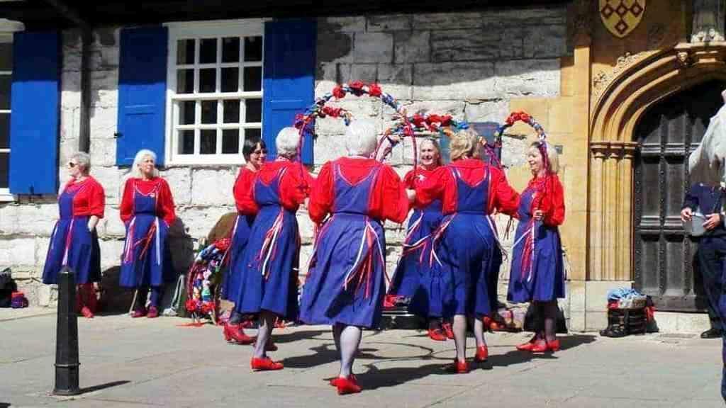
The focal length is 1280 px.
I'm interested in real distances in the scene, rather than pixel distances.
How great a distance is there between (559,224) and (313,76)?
3929 mm

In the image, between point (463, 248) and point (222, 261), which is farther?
point (222, 261)

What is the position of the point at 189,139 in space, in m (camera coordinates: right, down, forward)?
(-1.98, -0.74, 14.59)

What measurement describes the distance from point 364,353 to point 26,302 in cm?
568

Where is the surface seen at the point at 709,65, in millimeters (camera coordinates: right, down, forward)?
(3234, -1294, 11922)

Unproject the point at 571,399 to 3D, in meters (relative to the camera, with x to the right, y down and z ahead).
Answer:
(1.29, 1.22, 7.93)

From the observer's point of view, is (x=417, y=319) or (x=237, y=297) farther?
(x=417, y=319)

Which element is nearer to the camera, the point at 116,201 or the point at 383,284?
the point at 383,284

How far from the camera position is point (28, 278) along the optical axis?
48.4 ft

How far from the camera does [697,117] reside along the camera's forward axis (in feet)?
40.6

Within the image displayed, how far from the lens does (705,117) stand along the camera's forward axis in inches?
484

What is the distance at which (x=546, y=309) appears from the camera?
35.1ft

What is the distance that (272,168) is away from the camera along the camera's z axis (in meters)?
9.63

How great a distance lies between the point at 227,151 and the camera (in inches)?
566

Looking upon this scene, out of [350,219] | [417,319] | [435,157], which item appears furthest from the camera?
[417,319]

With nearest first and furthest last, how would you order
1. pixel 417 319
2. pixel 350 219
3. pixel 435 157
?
1. pixel 350 219
2. pixel 435 157
3. pixel 417 319

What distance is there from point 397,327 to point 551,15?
3.45 metres

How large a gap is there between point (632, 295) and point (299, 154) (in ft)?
12.9

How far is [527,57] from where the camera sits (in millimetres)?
12734

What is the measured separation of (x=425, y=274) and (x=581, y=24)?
3.96 meters

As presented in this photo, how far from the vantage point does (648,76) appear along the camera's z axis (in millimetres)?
12242

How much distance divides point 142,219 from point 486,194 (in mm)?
5399

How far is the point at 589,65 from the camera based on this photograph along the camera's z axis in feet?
40.6
